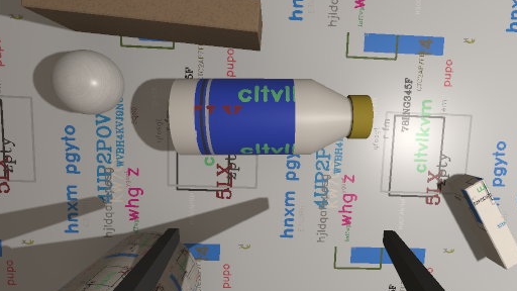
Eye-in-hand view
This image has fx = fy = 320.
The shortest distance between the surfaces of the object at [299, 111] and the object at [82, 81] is 4.0 cm.
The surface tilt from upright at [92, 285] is 0°.
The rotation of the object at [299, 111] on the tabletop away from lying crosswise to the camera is 1°.
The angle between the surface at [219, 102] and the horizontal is 20°.
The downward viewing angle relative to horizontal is 85°.
